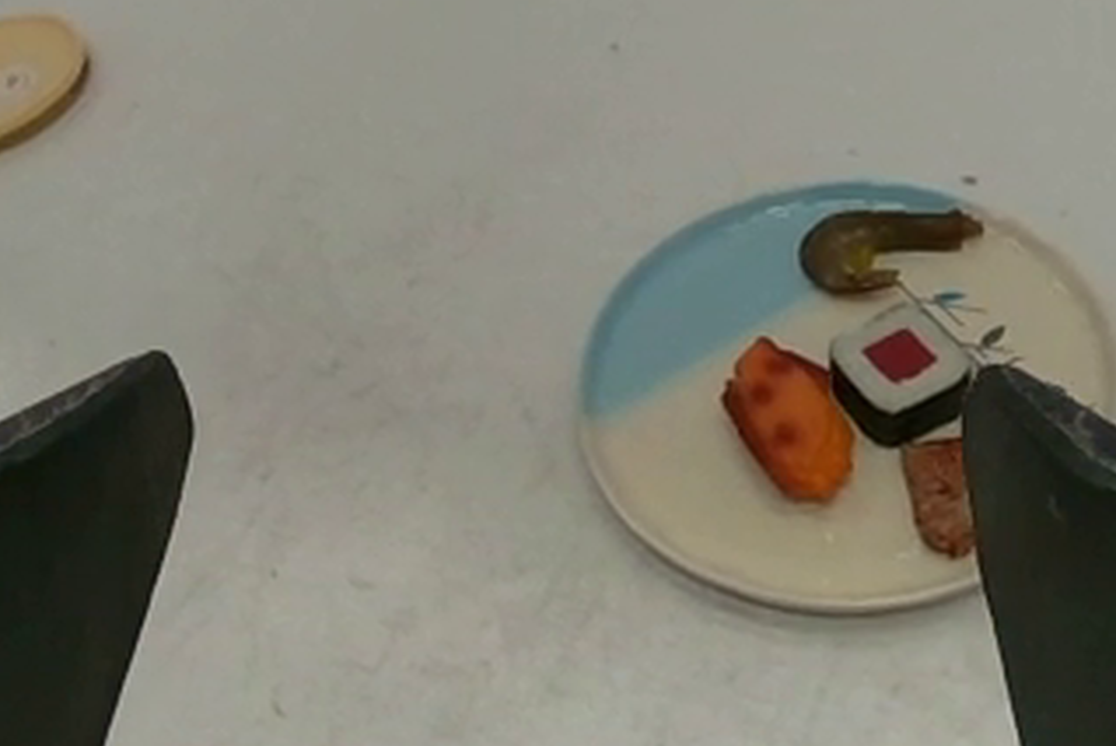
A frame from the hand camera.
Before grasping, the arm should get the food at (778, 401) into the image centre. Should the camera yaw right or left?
Right.
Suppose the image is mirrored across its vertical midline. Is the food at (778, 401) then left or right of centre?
Left.
